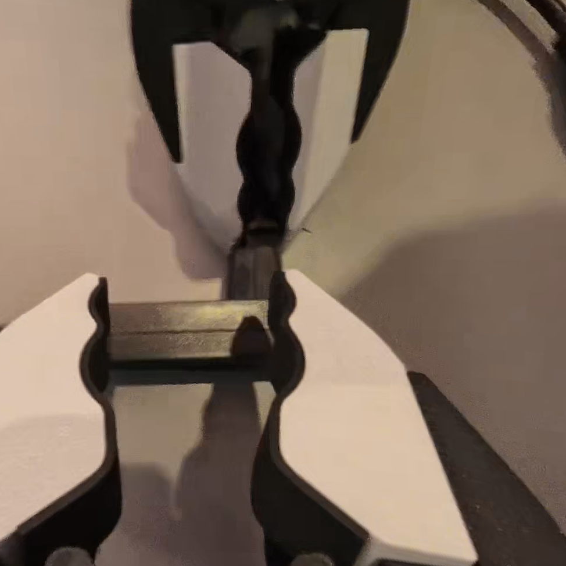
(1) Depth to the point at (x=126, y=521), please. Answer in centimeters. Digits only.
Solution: 18.7
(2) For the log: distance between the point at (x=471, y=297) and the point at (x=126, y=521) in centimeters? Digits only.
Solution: 18.9
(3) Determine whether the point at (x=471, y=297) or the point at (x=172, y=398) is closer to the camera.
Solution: point at (x=172, y=398)
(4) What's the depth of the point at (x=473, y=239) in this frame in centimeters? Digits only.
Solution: 25.0
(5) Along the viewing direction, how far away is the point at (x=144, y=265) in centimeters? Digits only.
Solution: 21.4
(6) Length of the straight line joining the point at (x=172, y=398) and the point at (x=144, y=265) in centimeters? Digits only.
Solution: 6.4
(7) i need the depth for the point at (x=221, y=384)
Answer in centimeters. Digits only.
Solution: 20.9
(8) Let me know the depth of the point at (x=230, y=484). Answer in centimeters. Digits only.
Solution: 20.0
